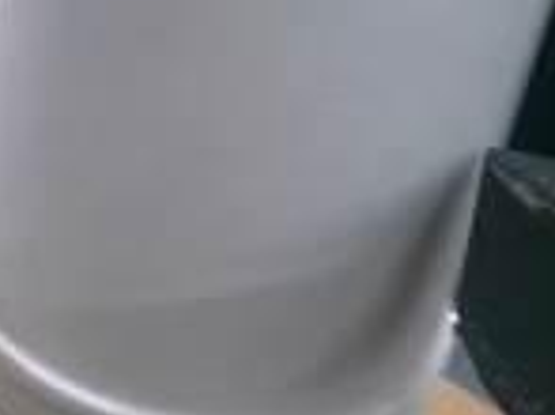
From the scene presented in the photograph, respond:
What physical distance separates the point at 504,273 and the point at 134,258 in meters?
0.046

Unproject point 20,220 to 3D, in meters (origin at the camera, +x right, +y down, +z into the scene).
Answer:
(-0.037, 0.002, 0.113)

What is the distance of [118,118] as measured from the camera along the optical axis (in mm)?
104

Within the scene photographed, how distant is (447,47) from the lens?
0.108 m

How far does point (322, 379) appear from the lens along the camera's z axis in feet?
0.393

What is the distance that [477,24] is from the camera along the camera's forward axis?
0.110 metres

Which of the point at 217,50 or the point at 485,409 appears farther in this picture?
the point at 485,409

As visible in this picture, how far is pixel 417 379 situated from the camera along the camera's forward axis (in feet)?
0.436

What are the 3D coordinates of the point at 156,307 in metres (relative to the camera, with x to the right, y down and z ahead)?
(-0.017, 0.014, 0.110)

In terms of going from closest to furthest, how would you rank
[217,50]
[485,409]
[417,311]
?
1. [217,50]
2. [417,311]
3. [485,409]

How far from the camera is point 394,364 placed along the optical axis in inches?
4.99

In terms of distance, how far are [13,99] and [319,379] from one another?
0.059 metres

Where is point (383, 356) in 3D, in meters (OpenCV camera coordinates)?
(0.015, 0.022, 0.124)

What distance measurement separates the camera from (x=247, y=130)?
0.103 m

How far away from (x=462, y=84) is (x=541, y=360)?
36 millimetres

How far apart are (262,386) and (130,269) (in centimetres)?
2.5

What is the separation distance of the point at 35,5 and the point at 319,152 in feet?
0.139

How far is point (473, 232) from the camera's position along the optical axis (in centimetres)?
12.2

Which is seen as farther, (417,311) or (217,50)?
(417,311)

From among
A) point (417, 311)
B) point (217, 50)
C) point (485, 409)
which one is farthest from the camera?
point (485, 409)

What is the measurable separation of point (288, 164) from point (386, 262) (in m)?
0.022

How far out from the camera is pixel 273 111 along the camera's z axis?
0.336 ft
